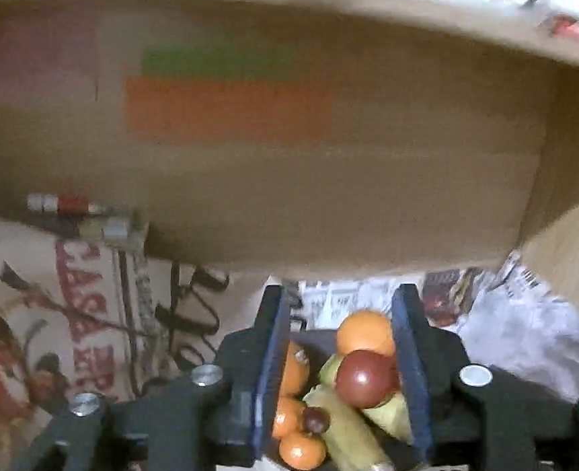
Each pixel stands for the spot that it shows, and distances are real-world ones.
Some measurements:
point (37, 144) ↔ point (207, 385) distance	0.379 m.
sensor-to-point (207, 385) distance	0.082 m.
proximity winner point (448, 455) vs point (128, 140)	Point (448, 455).
